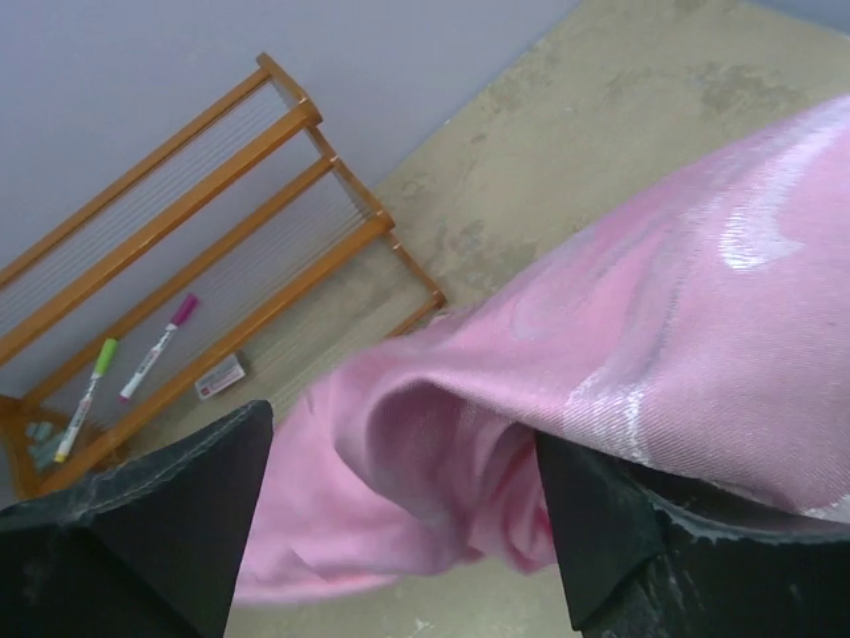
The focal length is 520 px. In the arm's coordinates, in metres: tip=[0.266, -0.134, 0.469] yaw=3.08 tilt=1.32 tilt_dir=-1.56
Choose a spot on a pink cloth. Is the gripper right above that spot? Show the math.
Pink cloth: at (678, 342)
Going straight down, the gripper lands at: (547, 539)
Offset right in the picture ≈ 0.069 m
Offset up in the picture ≈ -0.002 m
Picture right, in the arm's axes = (cos(yaw), sin(yaw)) = (cos(3.08), sin(3.08)) = (-0.998, 0.062)
Picture up, in the arm's axes = (-sin(yaw), cos(yaw)) = (-0.062, -0.998)
Move = offset right × picture right + offset up × picture up = 0.069 × (-0.998, 0.062) + (-0.002) × (-0.062, -0.998) = (-0.069, 0.006) m
Target = tip + move = (0.266, -0.134) + (-0.069, 0.006) = (0.197, -0.128) m
Length of the move = √((-0.069)² + 0.006²) = 0.069 m
Lined up (within 0.02 m)? 0.069 ≥ 0.02, so no
